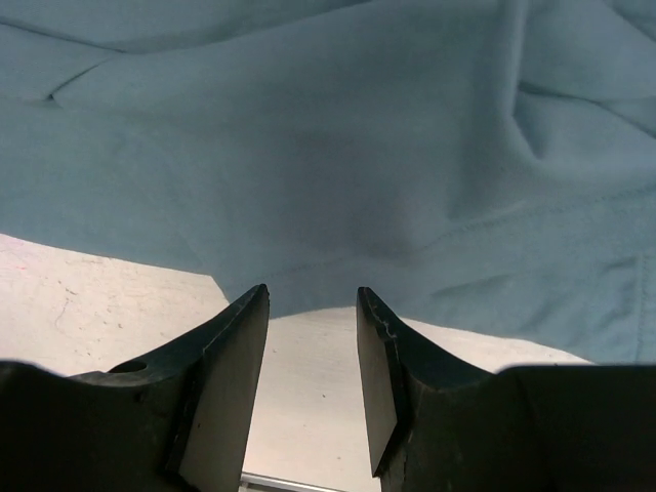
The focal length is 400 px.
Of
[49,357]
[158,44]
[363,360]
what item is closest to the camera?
[363,360]

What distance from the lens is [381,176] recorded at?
0.544ft

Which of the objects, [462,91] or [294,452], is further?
[294,452]

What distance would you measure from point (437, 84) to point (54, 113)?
0.16 m

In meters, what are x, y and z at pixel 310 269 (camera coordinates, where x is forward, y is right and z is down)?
(0.196, -0.009, 0.008)

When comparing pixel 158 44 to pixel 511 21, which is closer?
pixel 511 21

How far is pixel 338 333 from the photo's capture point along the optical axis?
216 mm

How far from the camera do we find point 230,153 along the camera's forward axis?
0.17 meters

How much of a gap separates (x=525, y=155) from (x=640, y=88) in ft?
0.13

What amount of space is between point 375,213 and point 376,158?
0.03m

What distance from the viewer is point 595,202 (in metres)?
0.16

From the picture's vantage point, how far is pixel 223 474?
9.0 centimetres

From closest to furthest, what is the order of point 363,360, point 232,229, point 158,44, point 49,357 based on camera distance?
point 363,360 < point 158,44 < point 232,229 < point 49,357

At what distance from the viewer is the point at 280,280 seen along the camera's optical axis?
0.664 feet

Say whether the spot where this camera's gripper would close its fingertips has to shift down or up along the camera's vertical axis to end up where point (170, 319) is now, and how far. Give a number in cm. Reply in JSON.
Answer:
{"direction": "down", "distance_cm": 2.2}

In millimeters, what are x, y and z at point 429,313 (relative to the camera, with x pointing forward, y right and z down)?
(198, 50, 30)

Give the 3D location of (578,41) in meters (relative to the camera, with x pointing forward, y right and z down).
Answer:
(0.131, 0.083, -0.070)

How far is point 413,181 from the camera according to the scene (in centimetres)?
16.5

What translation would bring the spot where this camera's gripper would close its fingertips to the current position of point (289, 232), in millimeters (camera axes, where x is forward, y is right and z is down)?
(37, -12, -26)

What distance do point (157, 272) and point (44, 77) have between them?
0.10 metres

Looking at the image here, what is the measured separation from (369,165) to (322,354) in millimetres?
113

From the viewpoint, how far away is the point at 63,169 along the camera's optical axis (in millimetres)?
188

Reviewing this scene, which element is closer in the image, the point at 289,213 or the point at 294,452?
the point at 289,213

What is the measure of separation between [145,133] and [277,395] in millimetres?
167

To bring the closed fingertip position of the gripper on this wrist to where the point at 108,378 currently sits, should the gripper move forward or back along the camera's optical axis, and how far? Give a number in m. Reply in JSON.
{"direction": "back", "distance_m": 0.085}

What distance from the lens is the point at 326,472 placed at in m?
0.29

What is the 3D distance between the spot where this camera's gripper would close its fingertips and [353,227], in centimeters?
4.5
